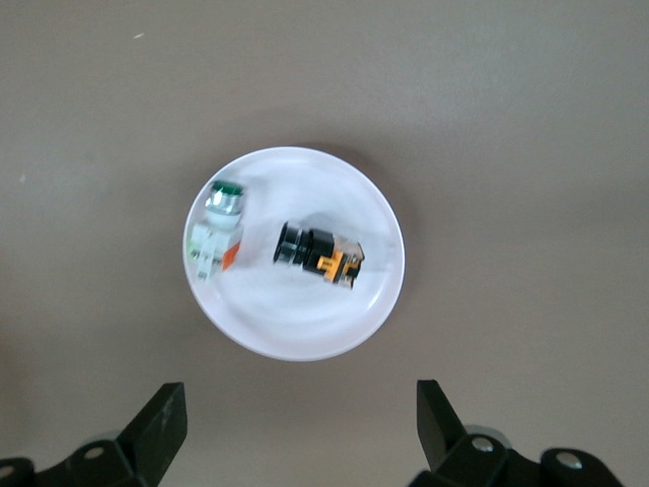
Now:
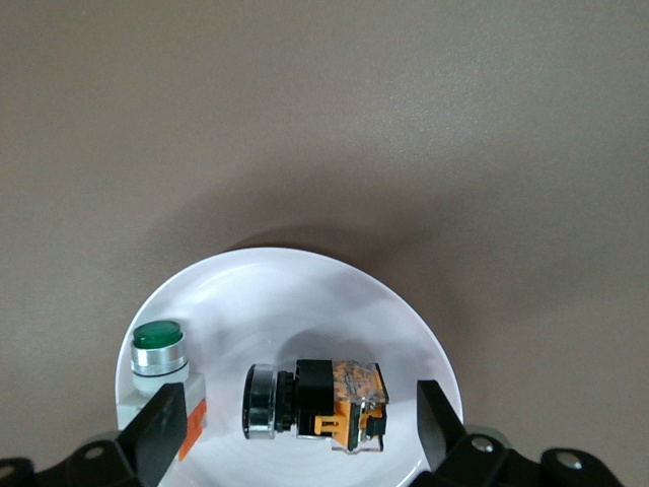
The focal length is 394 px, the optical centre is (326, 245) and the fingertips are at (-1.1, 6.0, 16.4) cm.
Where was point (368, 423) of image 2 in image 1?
[348, 270]
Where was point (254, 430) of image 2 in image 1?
[280, 258]
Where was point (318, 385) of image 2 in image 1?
[325, 240]
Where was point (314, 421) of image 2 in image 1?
[319, 260]
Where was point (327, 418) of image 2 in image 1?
[326, 260]
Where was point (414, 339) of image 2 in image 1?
[386, 234]
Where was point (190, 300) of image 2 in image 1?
[250, 174]
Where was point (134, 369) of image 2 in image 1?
[207, 207]
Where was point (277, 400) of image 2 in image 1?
[299, 244]
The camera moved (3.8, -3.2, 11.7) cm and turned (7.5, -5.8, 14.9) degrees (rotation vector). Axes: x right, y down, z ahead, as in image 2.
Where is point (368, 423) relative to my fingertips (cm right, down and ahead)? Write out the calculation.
Match in image 1: (348, 270)
Lens distortion: small
With the camera's turn undone = (348, 270) rotated by (-7.5, 5.8, -14.9) degrees = (401, 311)
Disparity in y = 311 - 423 = -112 px
Pixels from centre = 311 - 245 = 66 px
Depth = (focal length * move down - pixels from centre * move ahead) / disparity = (394 * (-3.2) - 66 * 11.7) / (-112) = (-1260.8 - 772.2) / (-112) = -2033 / (-112) = 18.2 cm
Right of the camera = (x - centre x) * depth / focal length = (368 - 326) * 18.2 / 394 = 1.9 cm
Down from the camera = (y - centre y) * depth / focal length = (423 - 245) * 18.2 / 394 = 8.2 cm
From the fingertips = (right, down, depth) - fingertips = (1.9, 8.2, 18.2) - (-1.1, 6.0, 16.4) = (3.0, 2.2, 1.8) cm
Between the fingers? no
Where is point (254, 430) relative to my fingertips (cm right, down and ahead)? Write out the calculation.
Match in image 1: (280, 258)
Lens distortion: small
With the camera's turn undone = (280, 258) rotated by (-7.5, 5.8, -14.9) degrees = (331, 316)
Disparity in y = 316 - 430 = -114 px
Pixels from centre = 316 - 245 = 71 px
Depth = (focal length * move down - pixels from centre * move ahead) / disparity = (394 * (-3.2) - 71 * 11.7) / (-114) = (-1260.8 - 830.7) / (-114) = -2091.5 / (-114) = 18.3 cm
Right of the camera = (x - centre x) * depth / focal length = (254 - 326) * 18.3 / 394 = -3.3 cm
Down from the camera = (y - centre y) * depth / focal length = (430 - 245) * 18.3 / 394 = 8.6 cm
From the fingertips = (right, down, depth) - fingertips = (-3.3, 8.6, 18.3) - (-1.1, 6.0, 16.4) = (-2.2, 2.6, 1.9) cm
Between the fingers? no
